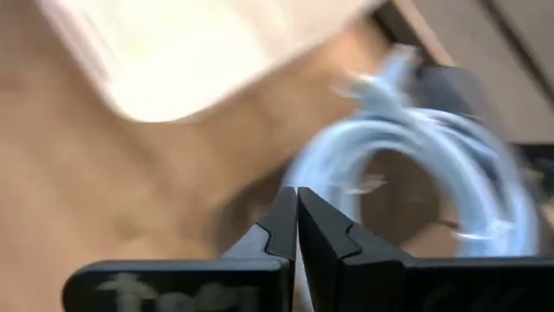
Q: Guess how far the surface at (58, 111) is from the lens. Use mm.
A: 219 mm
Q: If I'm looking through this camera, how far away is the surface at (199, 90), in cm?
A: 23.3 cm
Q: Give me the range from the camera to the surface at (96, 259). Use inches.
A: 8.6 in
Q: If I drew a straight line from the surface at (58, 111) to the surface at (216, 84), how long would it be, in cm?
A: 12.6 cm
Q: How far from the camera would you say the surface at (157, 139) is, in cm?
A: 22.9 cm
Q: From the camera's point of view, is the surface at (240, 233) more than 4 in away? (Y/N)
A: Y
